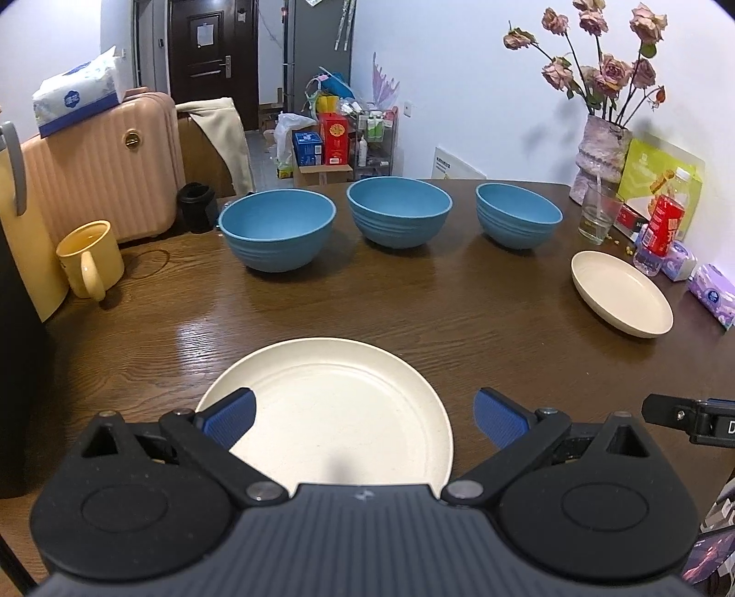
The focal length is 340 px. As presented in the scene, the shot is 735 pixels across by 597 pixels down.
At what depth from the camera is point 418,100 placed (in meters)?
1.625

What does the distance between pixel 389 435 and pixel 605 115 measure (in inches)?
33.49

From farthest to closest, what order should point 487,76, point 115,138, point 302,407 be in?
point 487,76 → point 115,138 → point 302,407

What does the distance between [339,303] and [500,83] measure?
117.4 cm

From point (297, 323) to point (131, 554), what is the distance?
335mm

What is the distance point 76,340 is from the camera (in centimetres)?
31.3

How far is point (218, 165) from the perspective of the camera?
672 mm

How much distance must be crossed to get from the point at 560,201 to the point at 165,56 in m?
4.879

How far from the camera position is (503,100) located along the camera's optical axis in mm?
1043

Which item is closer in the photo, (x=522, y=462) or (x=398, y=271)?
(x=522, y=462)

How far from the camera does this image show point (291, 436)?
258mm

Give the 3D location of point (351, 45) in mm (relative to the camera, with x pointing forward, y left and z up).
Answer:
(2369, 137, 2278)

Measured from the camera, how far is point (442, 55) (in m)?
1.302

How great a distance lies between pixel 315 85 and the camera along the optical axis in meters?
2.339

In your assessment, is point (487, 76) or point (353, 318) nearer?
point (353, 318)

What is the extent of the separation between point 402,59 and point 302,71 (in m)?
1.214

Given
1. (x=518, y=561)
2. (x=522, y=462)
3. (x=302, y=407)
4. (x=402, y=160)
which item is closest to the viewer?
(x=518, y=561)

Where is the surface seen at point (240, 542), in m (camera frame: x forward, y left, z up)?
(0.043, 0.021, -0.038)

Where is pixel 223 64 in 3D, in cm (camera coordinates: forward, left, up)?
(342.8, 191.8, 320.2)

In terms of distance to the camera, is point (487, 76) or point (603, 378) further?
point (487, 76)

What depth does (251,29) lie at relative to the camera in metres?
3.223

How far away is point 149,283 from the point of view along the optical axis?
0.403m

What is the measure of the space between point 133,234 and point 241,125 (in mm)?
366
